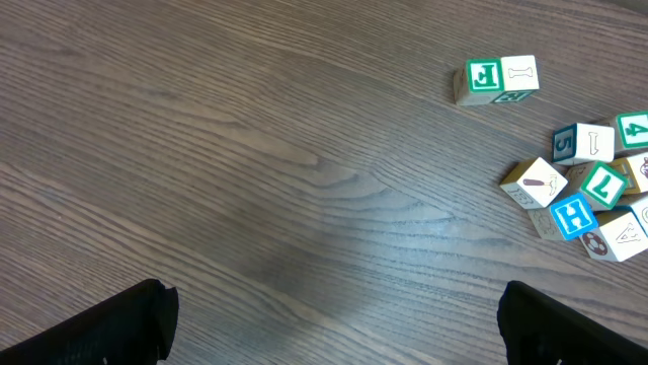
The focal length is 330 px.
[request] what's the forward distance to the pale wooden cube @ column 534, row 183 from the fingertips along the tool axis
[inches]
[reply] Measured along the approach axis, the fingertips are short of the pale wooden cube @ column 534, row 183 by 6.6 in.
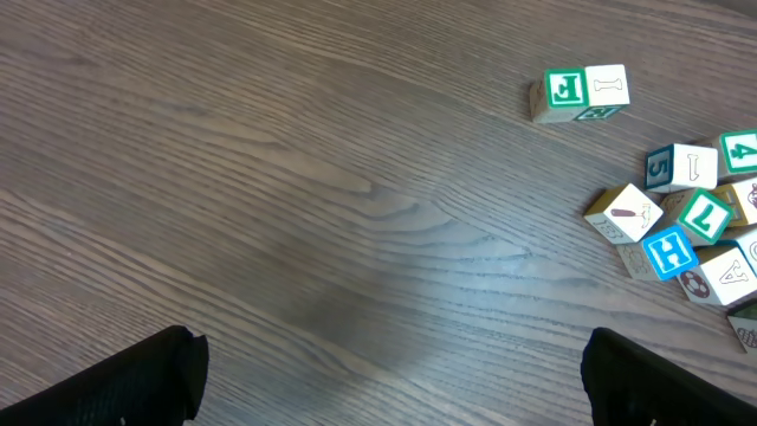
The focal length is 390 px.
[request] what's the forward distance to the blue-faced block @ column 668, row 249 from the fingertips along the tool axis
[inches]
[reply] Measured along the approach axis, the fingertips are short of the blue-faced block @ column 668, row 249 by 6.1 in.
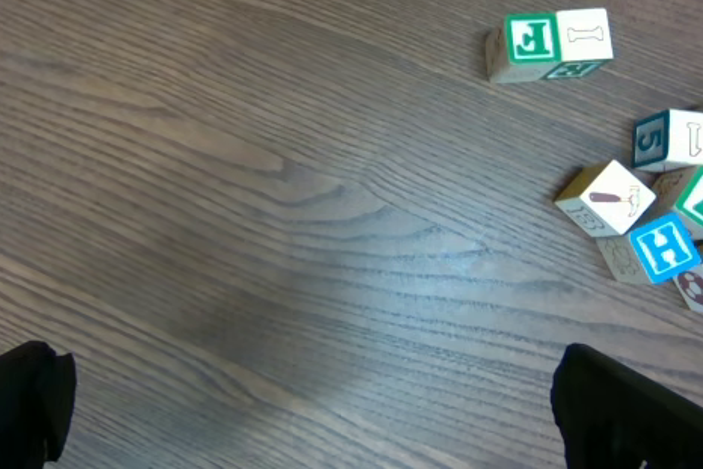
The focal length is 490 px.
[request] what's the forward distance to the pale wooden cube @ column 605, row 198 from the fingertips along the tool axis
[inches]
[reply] Measured along the approach axis, the fingertips are short of the pale wooden cube @ column 605, row 198 by 6.6 in.
